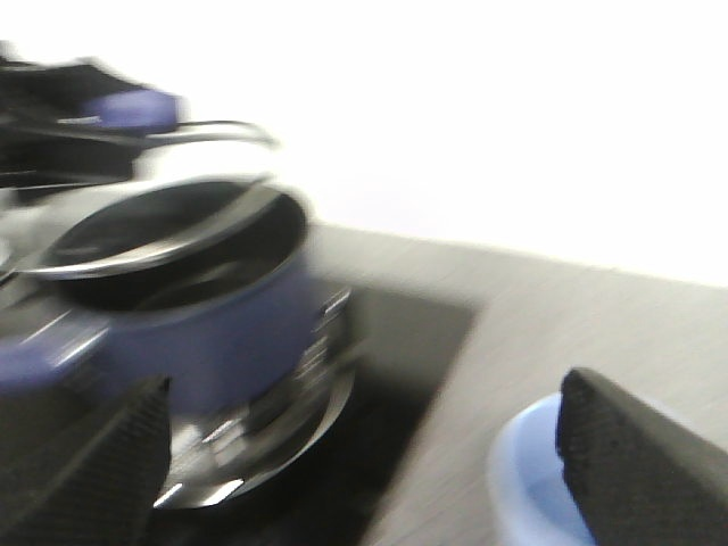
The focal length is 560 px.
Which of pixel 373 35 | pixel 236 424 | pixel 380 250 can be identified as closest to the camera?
pixel 236 424

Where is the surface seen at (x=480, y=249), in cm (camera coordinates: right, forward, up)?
(11.2, 55.9, 1.1)

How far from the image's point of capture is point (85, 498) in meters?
0.076

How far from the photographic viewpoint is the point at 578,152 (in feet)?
1.588

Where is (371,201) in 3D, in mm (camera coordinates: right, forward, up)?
(3, 616, 66)

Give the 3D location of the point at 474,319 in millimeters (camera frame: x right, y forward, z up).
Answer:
(91, 477, -50)

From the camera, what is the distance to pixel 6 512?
0.065 meters

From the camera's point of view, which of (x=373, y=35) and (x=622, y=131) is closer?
(x=622, y=131)

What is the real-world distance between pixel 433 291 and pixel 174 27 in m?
0.409

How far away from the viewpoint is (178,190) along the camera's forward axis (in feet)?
1.302

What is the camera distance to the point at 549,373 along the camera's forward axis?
0.421 metres

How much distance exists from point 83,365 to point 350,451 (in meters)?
0.176

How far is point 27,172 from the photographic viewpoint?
0.273 meters

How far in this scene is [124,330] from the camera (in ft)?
0.945

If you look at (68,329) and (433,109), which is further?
(433,109)

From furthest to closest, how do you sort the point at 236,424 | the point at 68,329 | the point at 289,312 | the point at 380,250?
1. the point at 380,250
2. the point at 236,424
3. the point at 289,312
4. the point at 68,329

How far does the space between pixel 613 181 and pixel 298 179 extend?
0.337 m

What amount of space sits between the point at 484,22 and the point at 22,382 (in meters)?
0.413

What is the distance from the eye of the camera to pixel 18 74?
329 millimetres

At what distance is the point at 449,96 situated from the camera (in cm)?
51.0

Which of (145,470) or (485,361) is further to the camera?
(485,361)

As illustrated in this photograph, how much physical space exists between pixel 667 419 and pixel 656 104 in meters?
0.420
